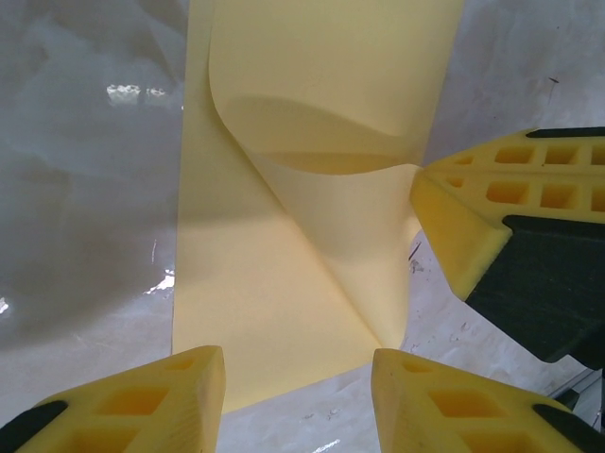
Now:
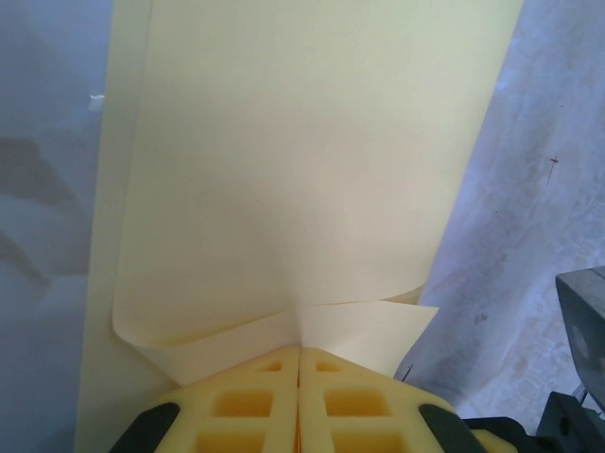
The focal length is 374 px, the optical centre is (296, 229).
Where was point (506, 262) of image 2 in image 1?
hidden
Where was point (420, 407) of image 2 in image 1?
on the gripper
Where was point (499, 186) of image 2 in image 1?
[496, 93]
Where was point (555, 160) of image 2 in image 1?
[556, 81]
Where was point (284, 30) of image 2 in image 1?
out of view
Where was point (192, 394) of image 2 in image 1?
on the gripper
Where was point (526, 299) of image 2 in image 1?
hidden
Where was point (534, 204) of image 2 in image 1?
[535, 120]
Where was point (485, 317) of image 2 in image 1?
hidden
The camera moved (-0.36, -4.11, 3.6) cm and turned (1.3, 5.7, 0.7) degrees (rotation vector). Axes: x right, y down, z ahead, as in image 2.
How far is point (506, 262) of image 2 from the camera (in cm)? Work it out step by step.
Match in image 1: hidden, so can't triangulate
Depth ≈ 16.5 cm
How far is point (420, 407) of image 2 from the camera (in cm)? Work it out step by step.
Match in image 1: it moves with the camera, so can't triangulate
Depth ≈ 6.3 cm
